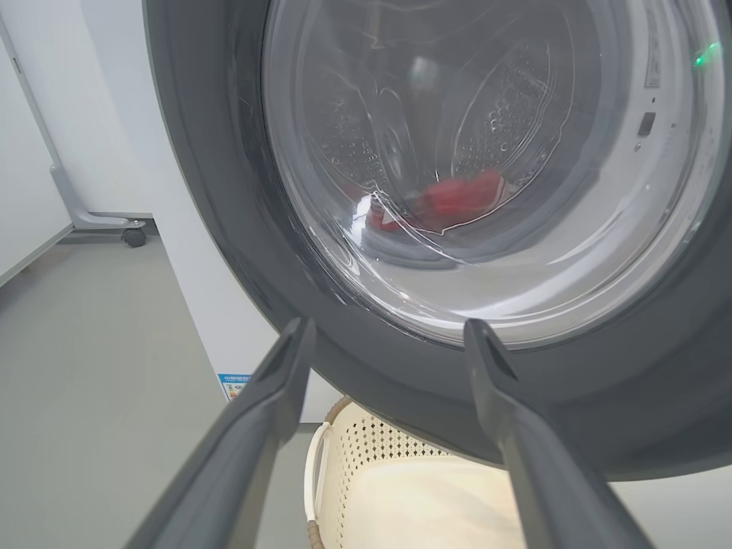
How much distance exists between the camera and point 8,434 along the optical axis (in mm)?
450

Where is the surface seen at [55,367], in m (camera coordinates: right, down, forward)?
(-0.431, 0.130, 0.531)

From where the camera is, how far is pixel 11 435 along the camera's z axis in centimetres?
44.9

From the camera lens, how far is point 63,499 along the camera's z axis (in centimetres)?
40.4

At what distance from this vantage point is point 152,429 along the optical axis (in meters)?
0.483

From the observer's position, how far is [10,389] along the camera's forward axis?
1.625ft

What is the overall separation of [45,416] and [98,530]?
6.86 inches

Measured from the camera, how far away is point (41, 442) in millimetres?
449

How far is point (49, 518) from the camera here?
1.272ft

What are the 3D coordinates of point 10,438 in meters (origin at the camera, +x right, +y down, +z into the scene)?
(-0.424, 0.196, 0.446)

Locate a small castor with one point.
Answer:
[133,237]

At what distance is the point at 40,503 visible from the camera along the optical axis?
0.397 m
